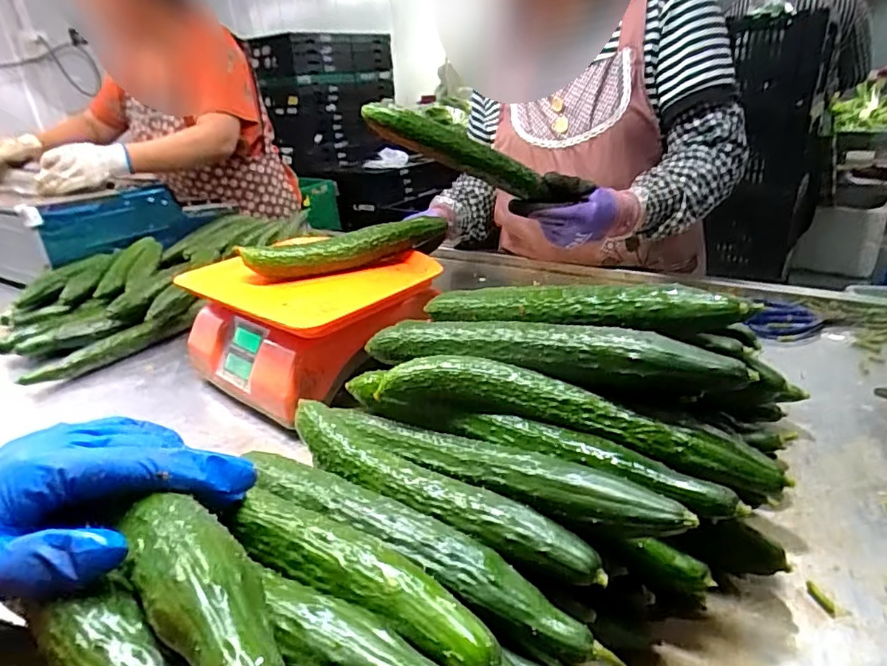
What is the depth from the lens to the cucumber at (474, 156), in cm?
59.2
